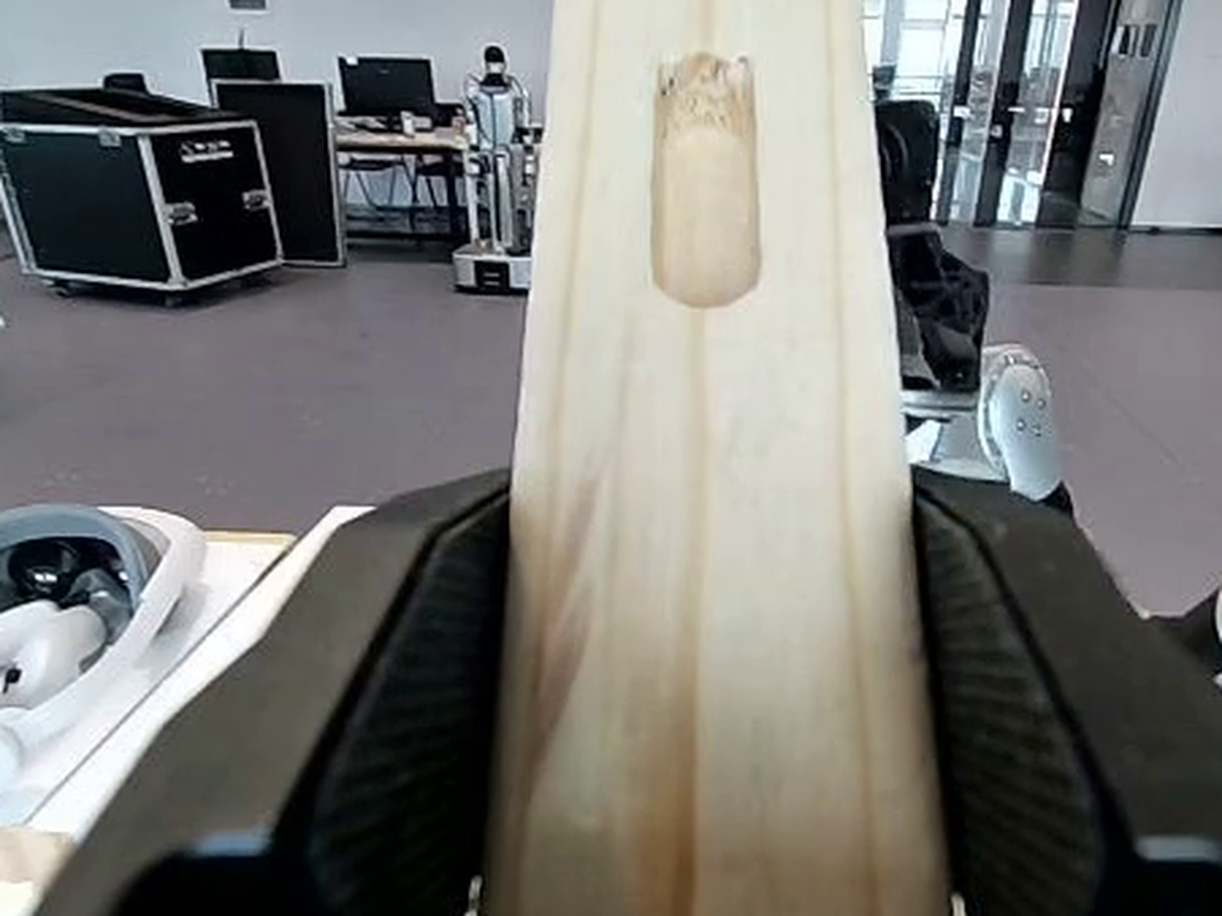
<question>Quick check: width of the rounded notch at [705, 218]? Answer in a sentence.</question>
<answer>The physical width of the rounded notch at [705, 218] comes out to 12 millimetres.</answer>
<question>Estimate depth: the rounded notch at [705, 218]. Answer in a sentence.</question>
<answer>Looking through the camera, the rounded notch at [705, 218] is about 88 millimetres away.</answer>
